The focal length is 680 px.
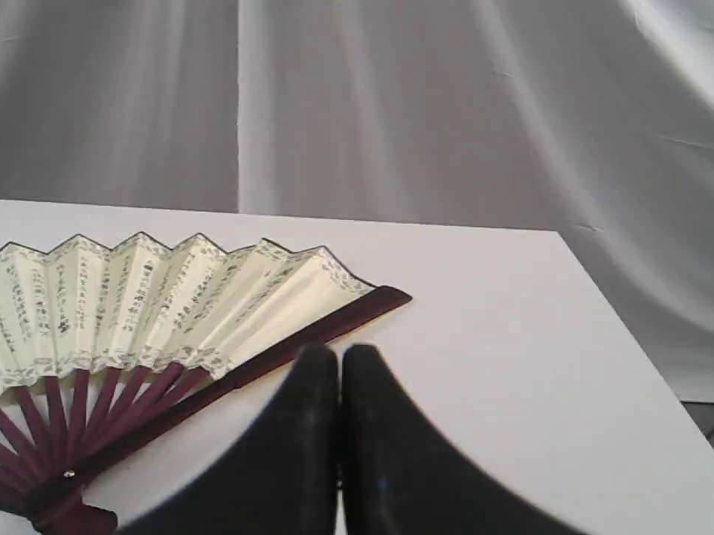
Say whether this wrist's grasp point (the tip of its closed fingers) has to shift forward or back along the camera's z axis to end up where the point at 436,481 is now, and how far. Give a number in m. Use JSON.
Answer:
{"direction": "back", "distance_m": 0.049}

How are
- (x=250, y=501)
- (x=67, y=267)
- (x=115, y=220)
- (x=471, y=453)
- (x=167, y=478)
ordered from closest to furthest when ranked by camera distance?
(x=250, y=501)
(x=167, y=478)
(x=471, y=453)
(x=67, y=267)
(x=115, y=220)

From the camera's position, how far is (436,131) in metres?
1.357

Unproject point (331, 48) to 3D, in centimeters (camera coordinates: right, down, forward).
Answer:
(-5.0, -42.4, 128.8)

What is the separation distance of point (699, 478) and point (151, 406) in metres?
0.327

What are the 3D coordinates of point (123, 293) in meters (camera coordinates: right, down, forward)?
(-0.187, 0.020, 0.537)

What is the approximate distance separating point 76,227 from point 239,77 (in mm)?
751

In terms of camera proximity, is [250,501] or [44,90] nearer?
[250,501]

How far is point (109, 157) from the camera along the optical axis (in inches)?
54.47

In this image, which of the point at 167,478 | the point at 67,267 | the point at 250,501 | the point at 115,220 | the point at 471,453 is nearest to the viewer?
the point at 250,501

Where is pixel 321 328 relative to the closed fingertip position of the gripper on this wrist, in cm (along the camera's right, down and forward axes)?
(-2.3, 2.3, 39.0)

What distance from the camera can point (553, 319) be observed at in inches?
21.92

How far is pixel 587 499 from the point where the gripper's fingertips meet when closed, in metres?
0.317

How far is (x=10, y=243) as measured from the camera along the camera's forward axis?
0.583 metres

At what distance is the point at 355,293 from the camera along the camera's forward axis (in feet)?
1.852

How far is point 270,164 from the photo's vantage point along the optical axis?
1.380 meters

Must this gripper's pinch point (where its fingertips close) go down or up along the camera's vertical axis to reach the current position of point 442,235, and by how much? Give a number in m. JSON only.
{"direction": "up", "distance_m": 0.056}

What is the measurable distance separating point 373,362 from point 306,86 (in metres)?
1.268

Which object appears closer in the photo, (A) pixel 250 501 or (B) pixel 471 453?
(A) pixel 250 501

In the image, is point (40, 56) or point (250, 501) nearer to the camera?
point (250, 501)

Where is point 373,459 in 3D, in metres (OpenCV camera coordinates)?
(0.002, 0.022, 0.079)

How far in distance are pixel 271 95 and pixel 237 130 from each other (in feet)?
0.328

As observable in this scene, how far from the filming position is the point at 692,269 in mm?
1524

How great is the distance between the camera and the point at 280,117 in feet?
4.397

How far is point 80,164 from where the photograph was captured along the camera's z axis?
1394mm

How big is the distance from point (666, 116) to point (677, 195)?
17.6cm

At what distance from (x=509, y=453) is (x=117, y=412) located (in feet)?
0.771
